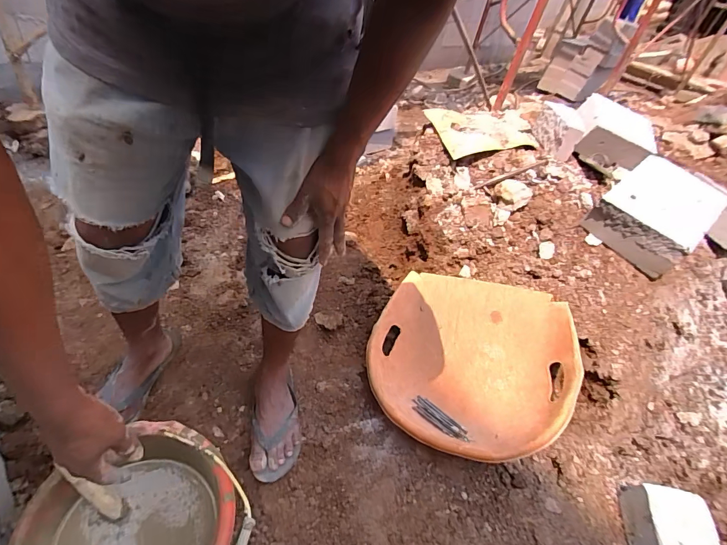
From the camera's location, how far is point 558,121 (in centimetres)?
121.5

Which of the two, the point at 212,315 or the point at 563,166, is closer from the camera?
the point at 212,315

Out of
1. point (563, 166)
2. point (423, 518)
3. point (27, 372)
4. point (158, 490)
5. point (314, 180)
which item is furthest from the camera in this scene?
point (563, 166)

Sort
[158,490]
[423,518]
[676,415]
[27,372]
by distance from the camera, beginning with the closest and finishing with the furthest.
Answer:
[27,372] → [158,490] → [423,518] → [676,415]

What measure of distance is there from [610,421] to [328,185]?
2.645 ft

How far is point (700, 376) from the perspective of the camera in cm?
95.8

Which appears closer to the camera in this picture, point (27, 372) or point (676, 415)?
point (27, 372)

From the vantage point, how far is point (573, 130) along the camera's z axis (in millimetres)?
1150

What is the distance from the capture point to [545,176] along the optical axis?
115.5 cm

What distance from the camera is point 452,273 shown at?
3.424ft

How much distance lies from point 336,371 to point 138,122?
715mm

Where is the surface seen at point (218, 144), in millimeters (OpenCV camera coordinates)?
(-183, -160, 466)

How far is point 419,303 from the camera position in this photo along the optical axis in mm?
1032

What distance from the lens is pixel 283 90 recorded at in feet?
1.50

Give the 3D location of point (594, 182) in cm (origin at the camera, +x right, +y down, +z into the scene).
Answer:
(67.0, -26.5, 114.5)

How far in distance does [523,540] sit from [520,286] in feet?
1.73

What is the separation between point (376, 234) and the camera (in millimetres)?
1334

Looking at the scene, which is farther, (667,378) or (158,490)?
(667,378)

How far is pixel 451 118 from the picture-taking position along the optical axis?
48.13 inches

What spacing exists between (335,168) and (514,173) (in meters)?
0.80

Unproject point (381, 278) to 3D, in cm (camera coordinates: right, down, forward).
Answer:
(5.3, 1.7, 120.1)

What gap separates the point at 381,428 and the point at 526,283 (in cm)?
50.0

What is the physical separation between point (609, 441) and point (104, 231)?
1050 millimetres
